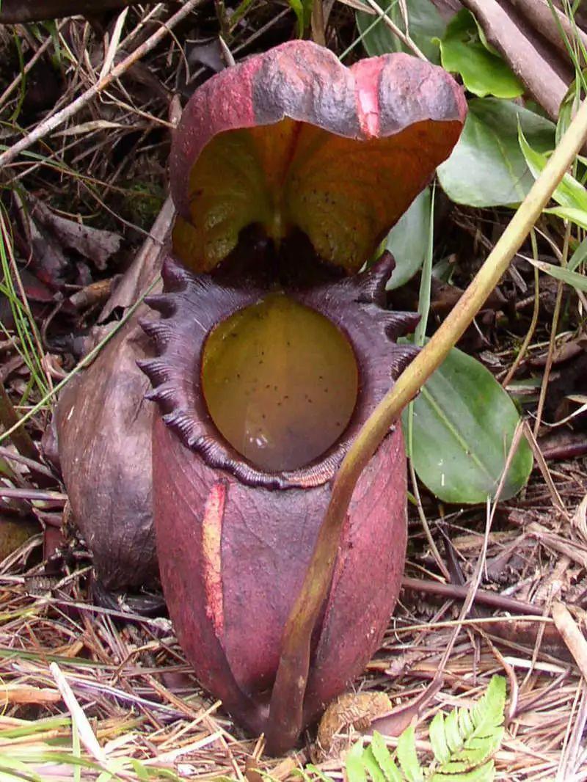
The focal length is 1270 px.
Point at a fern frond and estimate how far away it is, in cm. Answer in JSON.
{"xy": [469, 734], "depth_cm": 56.5}
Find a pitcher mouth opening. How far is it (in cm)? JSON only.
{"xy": [273, 370], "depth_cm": 73.1}
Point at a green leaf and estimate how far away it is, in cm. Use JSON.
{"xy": [466, 434], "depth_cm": 73.9}
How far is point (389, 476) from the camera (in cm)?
62.1
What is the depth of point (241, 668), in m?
0.592
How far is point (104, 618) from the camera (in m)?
0.693
